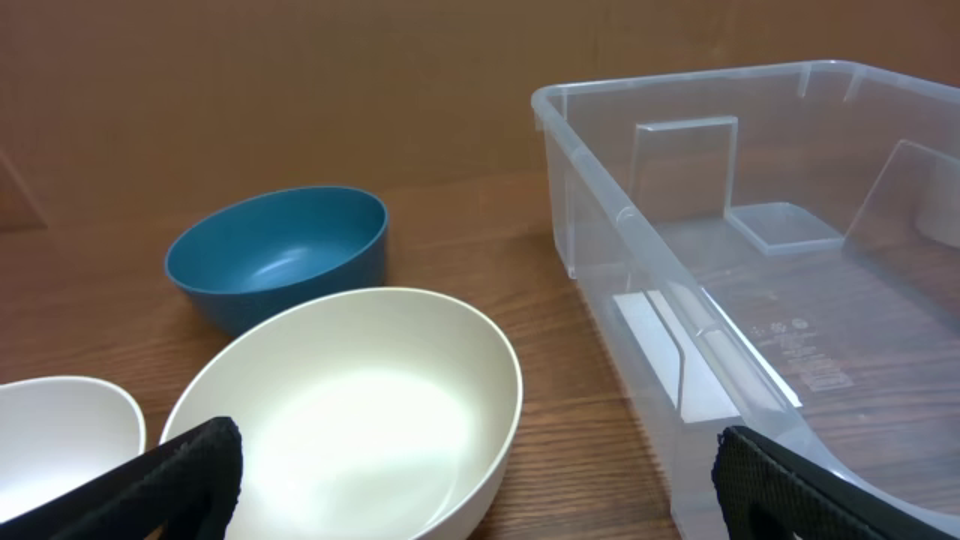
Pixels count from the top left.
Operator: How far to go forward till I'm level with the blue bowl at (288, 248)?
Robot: Approx. 34.8 centimeters.
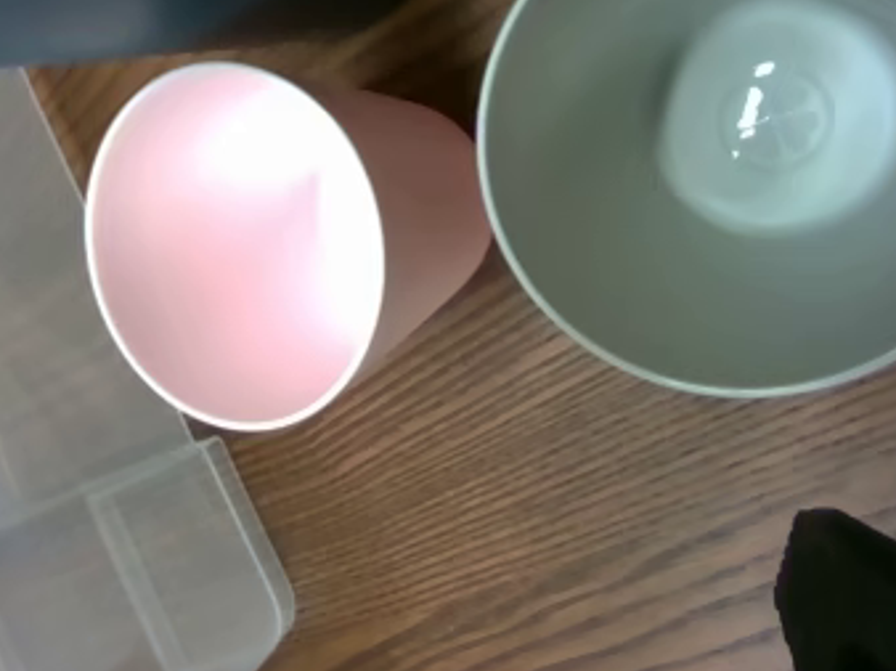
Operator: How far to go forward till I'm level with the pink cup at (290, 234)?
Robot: Approx. 13.7 centimeters.
